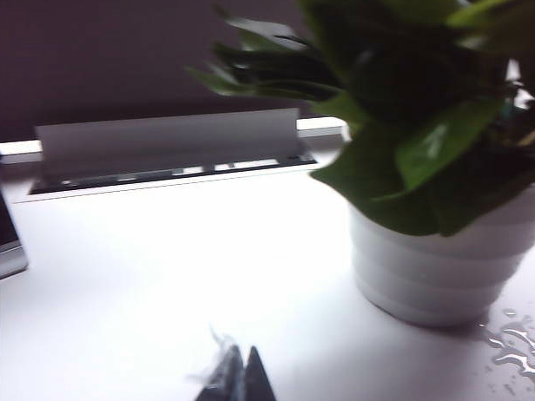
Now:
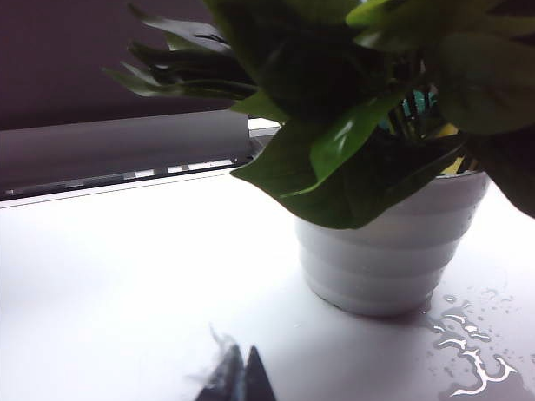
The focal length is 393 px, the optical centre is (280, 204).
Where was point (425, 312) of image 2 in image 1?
[482, 326]
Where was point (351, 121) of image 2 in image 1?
[443, 125]
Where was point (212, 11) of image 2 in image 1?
[303, 11]
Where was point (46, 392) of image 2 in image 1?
[105, 379]
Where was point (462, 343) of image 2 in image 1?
[524, 360]
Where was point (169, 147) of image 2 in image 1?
[217, 145]
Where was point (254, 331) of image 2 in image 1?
[306, 333]
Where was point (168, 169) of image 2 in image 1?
[216, 167]
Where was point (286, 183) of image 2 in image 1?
[363, 186]
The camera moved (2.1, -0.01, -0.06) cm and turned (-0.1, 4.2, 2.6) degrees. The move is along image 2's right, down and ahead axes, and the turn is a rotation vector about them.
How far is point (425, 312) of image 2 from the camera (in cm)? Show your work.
Match in image 1: (482, 326)
Lens distortion: small
With the camera's turn undone = (482, 326) rotated by (0.1, -4.2, -2.6) degrees = (452, 313)
Disparity in x = 452 - 425 = 27 px
Pixels from centre = 452 - 280 = 172 px
Depth = (focal length * move right - pixels from centre * move ahead) / disparity = (393 * 2.1 - 172 * (-0.06)) / 27 = (825.3 - (-10.32)) / 27 = 835.62 / 27 = 30.9 cm
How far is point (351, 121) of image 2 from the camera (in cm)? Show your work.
Match in image 1: (443, 125)
Lens distortion: small
With the camera's turn undone = (443, 125) rotated by (0.1, -4.2, -2.6) degrees = (407, 120)
Disparity in x = 407 - 351 = 56 px
Pixels from centre = 407 - 280 = 127 px
Depth = (focal length * move right - pixels from centre * move ahead) / disparity = (393 * 2.1 - 127 * (-0.06)) / 56 = (825.3 - (-7.62)) / 56 = 832.92 / 56 = 14.9 cm
